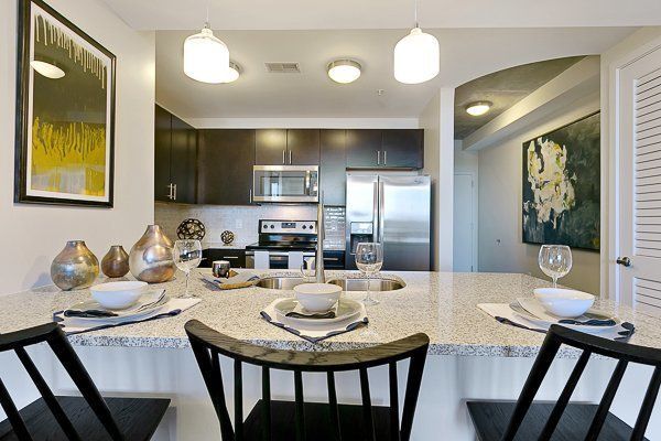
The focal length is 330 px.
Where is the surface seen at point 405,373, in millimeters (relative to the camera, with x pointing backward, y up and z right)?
(-992, -464, 230)

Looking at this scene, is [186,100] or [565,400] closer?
[565,400]

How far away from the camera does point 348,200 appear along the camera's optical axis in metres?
3.23

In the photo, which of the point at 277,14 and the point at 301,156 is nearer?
the point at 277,14

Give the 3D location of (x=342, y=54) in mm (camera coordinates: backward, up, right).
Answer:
(-2422, 1231, 86)

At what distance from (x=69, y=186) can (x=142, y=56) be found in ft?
3.26

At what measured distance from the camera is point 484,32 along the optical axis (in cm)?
211

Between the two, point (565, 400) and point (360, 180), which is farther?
point (360, 180)

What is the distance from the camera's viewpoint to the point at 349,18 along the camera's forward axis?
169cm

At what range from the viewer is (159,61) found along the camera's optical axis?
101 inches

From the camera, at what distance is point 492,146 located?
5.04 meters

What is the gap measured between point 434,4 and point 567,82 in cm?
211

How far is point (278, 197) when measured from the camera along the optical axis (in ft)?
12.1

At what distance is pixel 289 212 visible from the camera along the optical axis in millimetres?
4051

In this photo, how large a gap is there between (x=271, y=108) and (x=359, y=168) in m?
1.19

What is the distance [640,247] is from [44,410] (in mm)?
2956

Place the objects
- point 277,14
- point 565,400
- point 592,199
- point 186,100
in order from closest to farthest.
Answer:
point 565,400 → point 277,14 → point 592,199 → point 186,100

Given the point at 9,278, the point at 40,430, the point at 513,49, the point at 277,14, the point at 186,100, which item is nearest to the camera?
the point at 40,430

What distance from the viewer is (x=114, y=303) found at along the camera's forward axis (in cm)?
93

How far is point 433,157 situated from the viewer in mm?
3252

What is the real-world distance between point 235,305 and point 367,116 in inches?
127

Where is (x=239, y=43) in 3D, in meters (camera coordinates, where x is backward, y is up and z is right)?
(-2.31, 1.25, -0.64)

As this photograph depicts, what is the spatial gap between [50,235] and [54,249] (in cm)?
7
